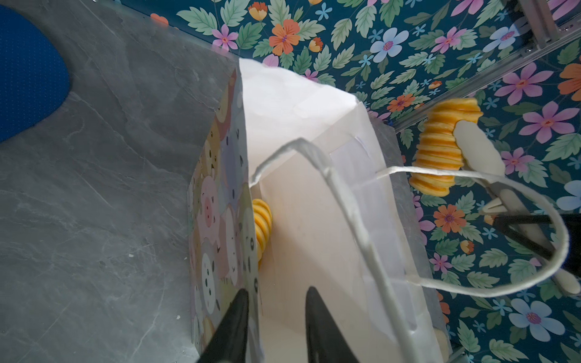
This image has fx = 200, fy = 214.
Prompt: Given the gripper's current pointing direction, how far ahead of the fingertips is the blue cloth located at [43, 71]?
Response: 24.5 cm.

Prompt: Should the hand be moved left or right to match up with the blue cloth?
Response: Left.

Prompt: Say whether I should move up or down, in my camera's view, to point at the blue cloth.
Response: Up.

